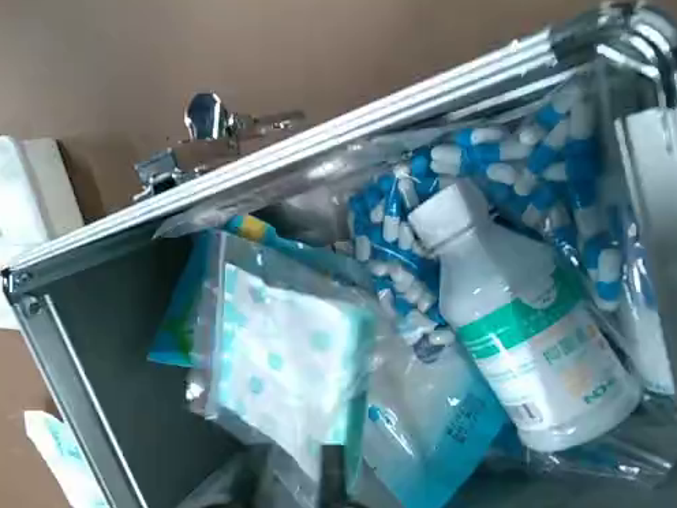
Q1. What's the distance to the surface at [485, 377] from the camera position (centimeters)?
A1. 19.6 centimeters

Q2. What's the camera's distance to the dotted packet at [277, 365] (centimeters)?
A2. 19.4 centimeters

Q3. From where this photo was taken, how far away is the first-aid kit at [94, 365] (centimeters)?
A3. 24.1 centimeters

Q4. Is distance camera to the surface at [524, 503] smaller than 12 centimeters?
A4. no

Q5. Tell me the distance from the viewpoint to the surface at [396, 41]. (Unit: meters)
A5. 0.228 meters

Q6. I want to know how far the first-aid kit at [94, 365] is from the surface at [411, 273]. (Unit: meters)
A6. 0.152 meters

